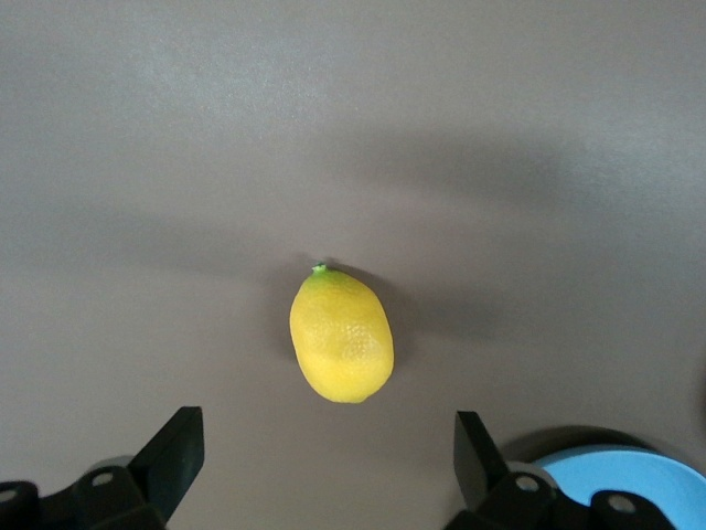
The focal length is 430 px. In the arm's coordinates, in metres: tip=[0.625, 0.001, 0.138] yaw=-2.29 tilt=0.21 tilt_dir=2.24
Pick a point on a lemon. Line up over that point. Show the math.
Lemon: pixel (341, 337)
Where the gripper would land: (343, 332)
Offset right in the picture ≈ -0.002 m
Offset up in the picture ≈ -0.003 m
Picture right, in the arm's axes = (cos(yaw), sin(yaw)) = (cos(-2.29), sin(-2.29)) = (-0.659, -0.752)
Picture up, in the arm's axes = (-sin(yaw), cos(yaw)) = (0.752, -0.659)
Move = offset right × picture right + offset up × picture up = -0.002 × (-0.659, -0.752) + (-0.003) × (0.752, -0.659) = (-0.001, 0.003) m
New position = tip + move = (0.625, 0.001) + (-0.001, 0.003) = (0.624, 0.004) m
Length of the move = √((-0.001)² + 0.003²) = 0.003 m
Lined up already (within 0.02 m)? 0.003 < 0.02, so yes
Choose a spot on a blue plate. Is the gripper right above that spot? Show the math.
Blue plate: pixel (629, 476)
Where the gripper would land: (343, 332)
Offset right in the picture ≈ 0.217 m
Offset up in the picture ≈ -0.151 m
Picture right, in the arm's axes = (cos(yaw), sin(yaw)) = (cos(-2.29), sin(-2.29)) = (-0.659, -0.752)
Picture up, in the arm's axes = (-sin(yaw), cos(yaw)) = (0.752, -0.659)
Move = offset right × picture right + offset up × picture up = 0.217 × (-0.659, -0.752) + (-0.151) × (0.752, -0.659) = (-0.257, -0.064) m
New position = tip + move = (0.625, 0.001) + (-0.257, -0.064) = (0.368, -0.063) m
Length of the move = √((-0.257)² + (-0.064)²) = 0.265 m
Lined up (within 0.02 m)? 0.265 ≥ 0.02, so no
